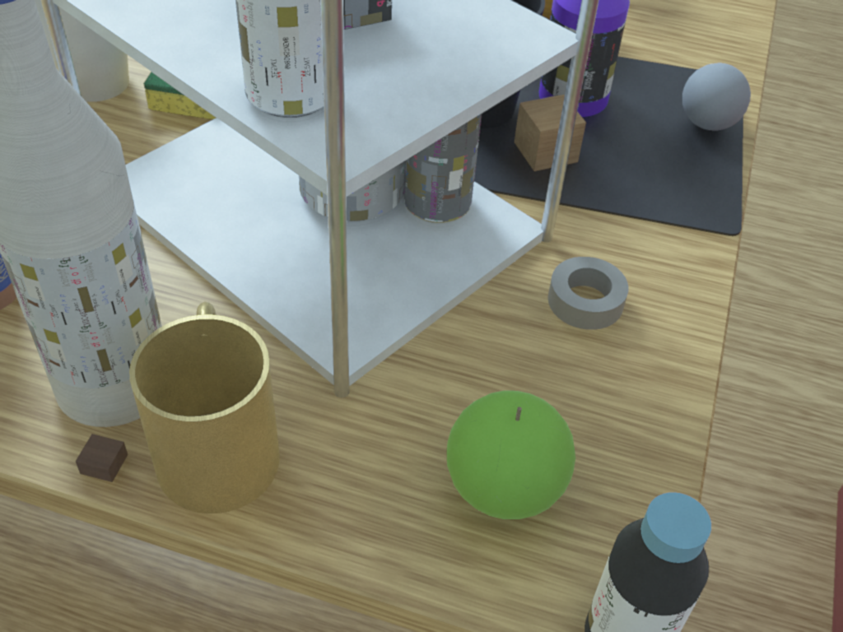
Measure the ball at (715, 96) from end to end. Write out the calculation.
True size ≈ 5.5 cm
Edges: (682, 96), (750, 96)
Apparent size = 750 - 682 = 68 px
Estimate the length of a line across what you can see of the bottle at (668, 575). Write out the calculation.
True size ≈ 4.6 cm
Edges: (610, 553), (703, 588)
Apparent size = √((703 - 610)² + (588 - 553)²) = 99 px
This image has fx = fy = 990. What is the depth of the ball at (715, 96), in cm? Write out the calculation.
Depth = focal length × true size / apparent size = 990 × 5.5 / 68 = 80.1 cm
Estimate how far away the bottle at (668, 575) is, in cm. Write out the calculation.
Depth = focal length × true size / apparent size = 990 × 4.6 / 99 = 46.0 cm
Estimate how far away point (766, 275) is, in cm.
195.8
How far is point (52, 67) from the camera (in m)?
0.475
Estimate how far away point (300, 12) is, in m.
0.514
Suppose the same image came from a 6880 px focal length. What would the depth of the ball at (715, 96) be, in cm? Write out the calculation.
Depth = focal length × true size / apparent size = 6880 × 5.5 / 68 = 556.5 cm
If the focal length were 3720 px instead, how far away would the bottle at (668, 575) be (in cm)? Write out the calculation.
Depth = focal length × true size / apparent size = 3720 × 4.6 / 99 = 172.8 cm
